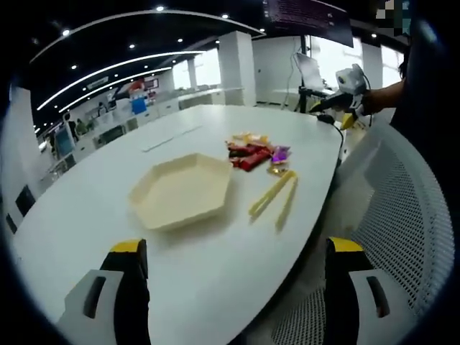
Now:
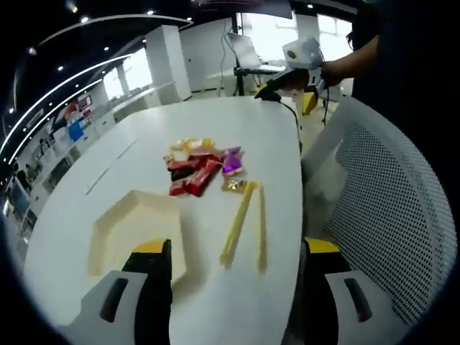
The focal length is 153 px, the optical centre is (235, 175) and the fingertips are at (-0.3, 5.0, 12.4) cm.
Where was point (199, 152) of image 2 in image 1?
[256, 143]
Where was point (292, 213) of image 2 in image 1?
[315, 200]
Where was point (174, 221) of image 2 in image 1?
[224, 181]
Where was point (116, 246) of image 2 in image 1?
[165, 190]
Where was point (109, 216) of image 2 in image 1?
[165, 167]
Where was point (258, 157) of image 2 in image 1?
[302, 158]
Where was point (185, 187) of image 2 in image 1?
[238, 163]
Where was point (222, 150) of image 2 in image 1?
[275, 146]
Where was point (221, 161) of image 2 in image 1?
[271, 153]
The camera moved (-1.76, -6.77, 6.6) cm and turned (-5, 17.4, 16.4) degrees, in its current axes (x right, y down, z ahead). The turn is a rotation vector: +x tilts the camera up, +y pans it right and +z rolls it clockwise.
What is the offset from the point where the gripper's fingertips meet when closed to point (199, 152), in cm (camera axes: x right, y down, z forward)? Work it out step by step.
In image 1: (256, 143)
Lens distortion: small
With the camera's turn undone = (256, 143) rotated by (5, -17.4, -16.4) degrees = (197, 130)
Disparity in y = 130 − 152 = -22 px
Pixels from centre = 130 − 175 = -45 px
Depth = (focal length × move down − pixels from centre × move ahead) ÷ disparity = (153 × (-6.77) − (-45) × 6.6) ÷ (-22) = (-1035.81 − (-297)) ÷ (-22) = -738.81 ÷ (-22) = 33.6 cm
Right of the camera ≈ -8.2 cm
Down from the camera ≈ -5.2 cm
From the fingertips = (right, down, depth) − fingertips = (-8.2, -5.2, 33.6) − (-0.3, 5.0, 12.4) = (-7.9, -10.2, 21.2) cm
Between the fingers? no
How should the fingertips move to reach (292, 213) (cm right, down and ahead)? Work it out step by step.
In image 1: (315, 200)
Lens distortion: too large to triangulate
Depth by eye ≈ 21.6 cm
Right of the camera ≈ 8.6 cm
Down from the camera ≈ 5.8 cm
From the fingertips = (right, down, depth) − fingertips = (8.6, 5.8, 21.6) − (-0.3, 5.0, 12.4) = (8.9, 0.8, 9.2) cm
Between the fingers? no
